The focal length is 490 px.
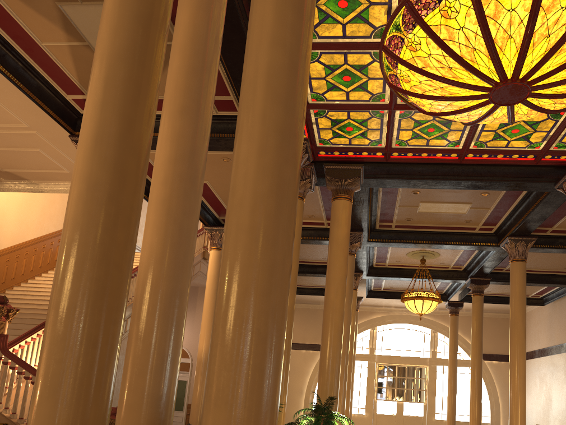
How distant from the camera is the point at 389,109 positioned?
7.17 metres

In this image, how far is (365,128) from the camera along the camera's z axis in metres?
7.80

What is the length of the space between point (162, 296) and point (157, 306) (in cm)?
7

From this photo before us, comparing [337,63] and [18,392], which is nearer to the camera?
[337,63]

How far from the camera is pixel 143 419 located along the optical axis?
9.45 feet

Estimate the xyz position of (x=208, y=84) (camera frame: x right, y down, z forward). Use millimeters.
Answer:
(-534, -892, 3749)

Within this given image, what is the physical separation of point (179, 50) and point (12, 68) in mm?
4420

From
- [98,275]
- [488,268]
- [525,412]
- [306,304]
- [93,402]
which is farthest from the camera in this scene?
[306,304]

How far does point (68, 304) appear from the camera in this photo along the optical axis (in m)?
2.31

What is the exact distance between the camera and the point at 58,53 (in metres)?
6.98

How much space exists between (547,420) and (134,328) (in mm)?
19001

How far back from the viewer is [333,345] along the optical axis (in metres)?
7.45

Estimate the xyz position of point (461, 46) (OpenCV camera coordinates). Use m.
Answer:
(1.83, -1.70, 5.28)

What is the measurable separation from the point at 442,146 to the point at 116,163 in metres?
6.53

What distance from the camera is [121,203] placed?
8.31 feet

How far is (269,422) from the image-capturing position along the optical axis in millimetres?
2053

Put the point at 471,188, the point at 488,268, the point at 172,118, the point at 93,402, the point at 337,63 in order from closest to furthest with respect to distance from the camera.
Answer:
the point at 93,402 < the point at 172,118 < the point at 337,63 < the point at 471,188 < the point at 488,268

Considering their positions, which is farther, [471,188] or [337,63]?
[471,188]

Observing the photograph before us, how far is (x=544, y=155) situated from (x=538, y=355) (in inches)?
554

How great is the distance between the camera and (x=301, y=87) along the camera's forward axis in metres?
2.63

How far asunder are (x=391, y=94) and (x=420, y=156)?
191cm

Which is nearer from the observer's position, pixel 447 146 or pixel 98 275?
pixel 98 275

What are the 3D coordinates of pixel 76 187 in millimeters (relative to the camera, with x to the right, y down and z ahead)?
(-1009, -110, 2536)
